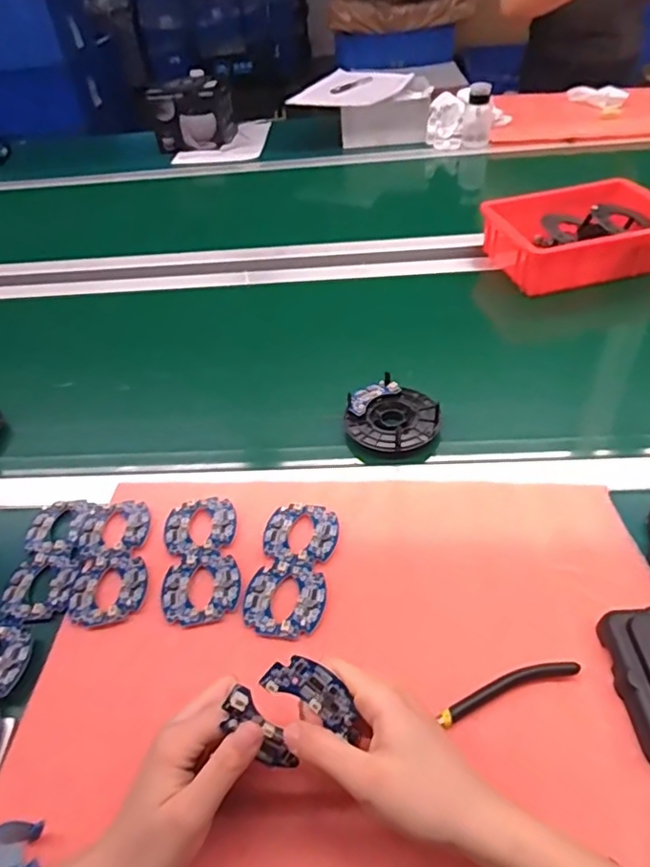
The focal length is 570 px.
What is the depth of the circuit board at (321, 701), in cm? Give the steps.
Endpoints: (268, 669), (371, 736)
Actual size ≈ 7.2 cm
Size in pixels = √((371 − 268)² + (736 − 669)²) = 123 px
Distance from the camera = focal length × actual size / size in pixels = 570 × 7.2 / 123 = 33.4 cm
